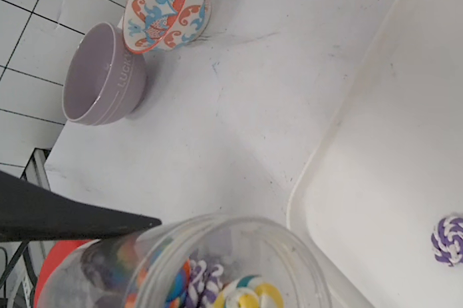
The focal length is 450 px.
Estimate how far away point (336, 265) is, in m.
0.303
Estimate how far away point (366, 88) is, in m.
0.327
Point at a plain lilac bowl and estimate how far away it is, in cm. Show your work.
Position in the image: (98, 100)
Edge pixels: (94, 124), (118, 29)
Size in pixels = sqrt((118 - 94)^2 + (124 - 29)^2) = 98 px
True size: about 10.1 cm
Distance = focal length * true size / size in pixels = 450 * 10.1 / 98 = 46.4 cm
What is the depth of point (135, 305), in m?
0.129
